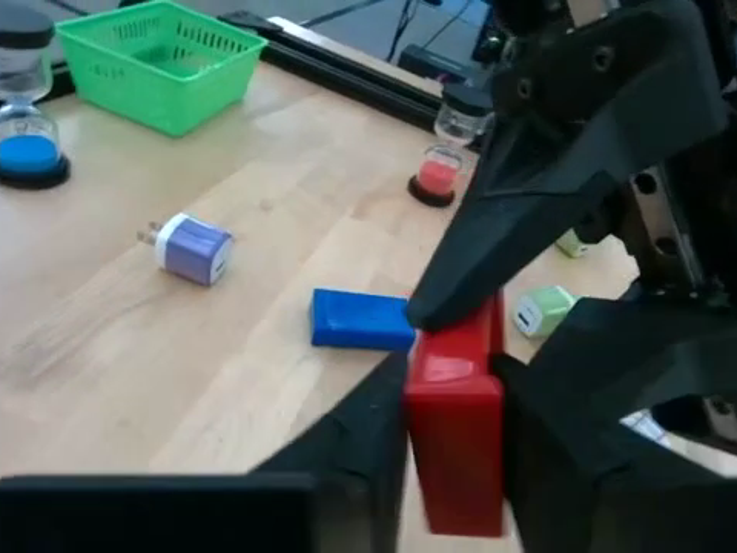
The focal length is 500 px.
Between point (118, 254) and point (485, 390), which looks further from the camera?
point (118, 254)

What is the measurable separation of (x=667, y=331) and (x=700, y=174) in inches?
1.61

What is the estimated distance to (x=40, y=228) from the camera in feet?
1.010

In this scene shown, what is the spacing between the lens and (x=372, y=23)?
3.367 meters

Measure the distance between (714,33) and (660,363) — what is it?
7.5cm

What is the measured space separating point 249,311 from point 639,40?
0.817 feet

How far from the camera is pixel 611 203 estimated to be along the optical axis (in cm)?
14.8

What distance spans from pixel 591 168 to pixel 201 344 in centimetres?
22.9

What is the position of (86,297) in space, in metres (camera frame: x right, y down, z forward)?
(-0.152, 0.011, 0.278)

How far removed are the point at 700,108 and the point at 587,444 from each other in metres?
0.075

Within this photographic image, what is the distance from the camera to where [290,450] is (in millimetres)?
65

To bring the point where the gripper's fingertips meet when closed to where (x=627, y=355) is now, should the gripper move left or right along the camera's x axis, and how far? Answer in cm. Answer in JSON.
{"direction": "right", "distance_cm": 4.7}

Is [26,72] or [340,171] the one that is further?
[340,171]

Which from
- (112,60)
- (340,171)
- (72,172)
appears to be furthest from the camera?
(340,171)

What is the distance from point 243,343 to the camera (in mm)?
283

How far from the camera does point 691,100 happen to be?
96 mm

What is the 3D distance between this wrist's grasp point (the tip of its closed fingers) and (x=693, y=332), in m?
0.065

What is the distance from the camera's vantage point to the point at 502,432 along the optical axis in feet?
0.290

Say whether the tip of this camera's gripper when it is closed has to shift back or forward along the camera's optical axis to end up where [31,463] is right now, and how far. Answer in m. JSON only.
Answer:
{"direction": "forward", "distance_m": 0.100}

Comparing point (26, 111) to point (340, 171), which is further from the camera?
point (340, 171)

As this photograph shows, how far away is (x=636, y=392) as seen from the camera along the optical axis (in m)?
0.113

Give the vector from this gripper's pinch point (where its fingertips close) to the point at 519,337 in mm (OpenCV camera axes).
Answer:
(92, 23, 241)

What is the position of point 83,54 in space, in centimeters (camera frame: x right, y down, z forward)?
(-21.6, -16.9, 39.1)

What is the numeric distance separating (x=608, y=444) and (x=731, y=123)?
0.095m

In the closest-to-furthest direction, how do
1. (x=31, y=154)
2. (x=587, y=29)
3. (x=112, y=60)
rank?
(x=587, y=29) → (x=31, y=154) → (x=112, y=60)

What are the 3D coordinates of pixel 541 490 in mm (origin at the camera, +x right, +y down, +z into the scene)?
(26, 32, 73)

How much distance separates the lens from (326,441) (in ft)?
0.219
